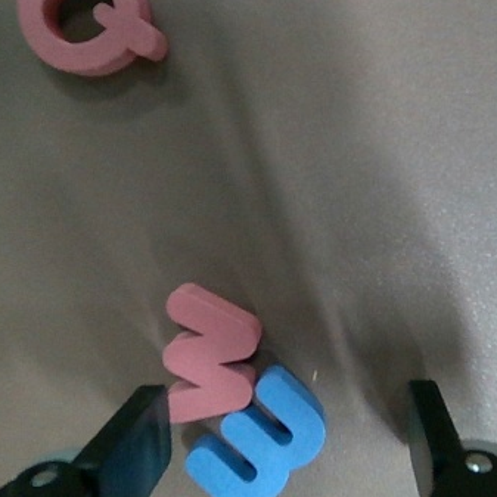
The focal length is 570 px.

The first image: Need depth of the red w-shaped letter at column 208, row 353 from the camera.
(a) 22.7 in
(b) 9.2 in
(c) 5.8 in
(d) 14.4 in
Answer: (c) 5.8 in
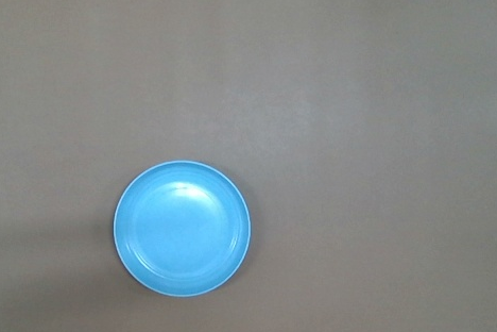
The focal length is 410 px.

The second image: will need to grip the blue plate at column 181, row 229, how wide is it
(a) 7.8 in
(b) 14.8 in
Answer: (a) 7.8 in
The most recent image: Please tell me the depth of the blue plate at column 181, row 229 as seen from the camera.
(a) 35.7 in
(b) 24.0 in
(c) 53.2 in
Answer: (b) 24.0 in
